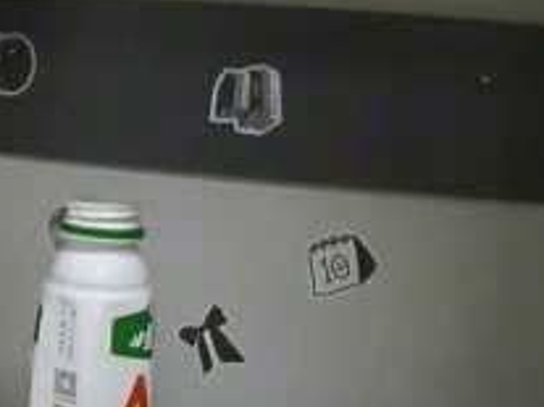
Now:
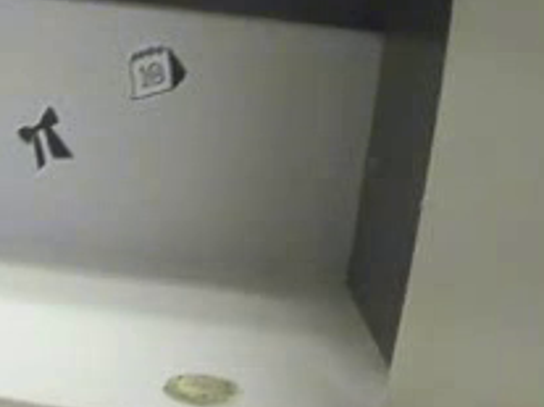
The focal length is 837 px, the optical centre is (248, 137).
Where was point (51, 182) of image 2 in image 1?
[221, 390]
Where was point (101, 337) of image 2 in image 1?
out of view
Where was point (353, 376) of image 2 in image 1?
out of view
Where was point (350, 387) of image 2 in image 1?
out of view
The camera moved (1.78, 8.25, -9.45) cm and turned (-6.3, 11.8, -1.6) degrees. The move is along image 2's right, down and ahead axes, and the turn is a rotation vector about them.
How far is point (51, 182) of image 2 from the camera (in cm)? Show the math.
Same point in image 1: (221, 390)
Lens distortion: too large to triangulate
Depth ≈ 59.4 cm
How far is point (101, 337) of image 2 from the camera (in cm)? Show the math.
Same point in image 1: out of view, so can't triangulate
Depth ≈ 43.7 cm
